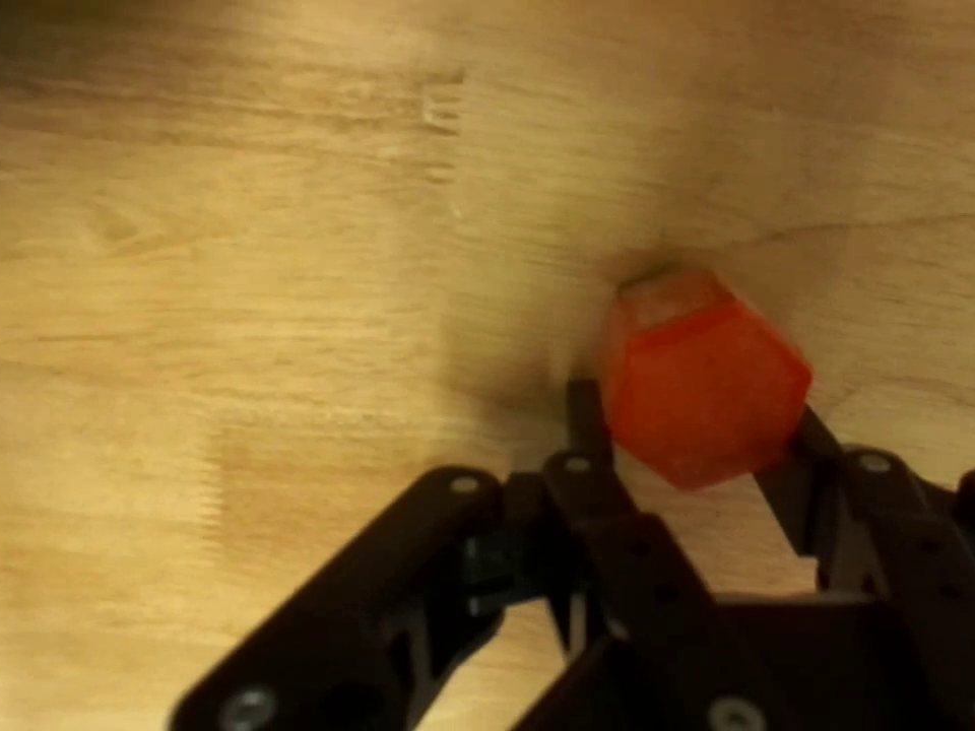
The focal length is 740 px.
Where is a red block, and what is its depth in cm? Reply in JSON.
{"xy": [704, 372], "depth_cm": 13.6}
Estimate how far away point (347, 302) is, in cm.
16.5
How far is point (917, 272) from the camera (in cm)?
16.2
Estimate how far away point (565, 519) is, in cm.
10.8
